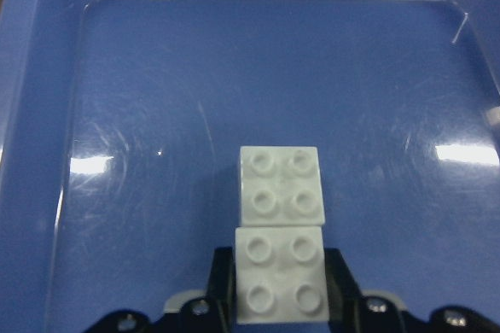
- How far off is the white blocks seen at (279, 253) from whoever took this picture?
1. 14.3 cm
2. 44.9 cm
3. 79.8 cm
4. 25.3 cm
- 1
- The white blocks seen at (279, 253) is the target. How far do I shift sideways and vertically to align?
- Right by 0.0 cm and up by 1.5 cm
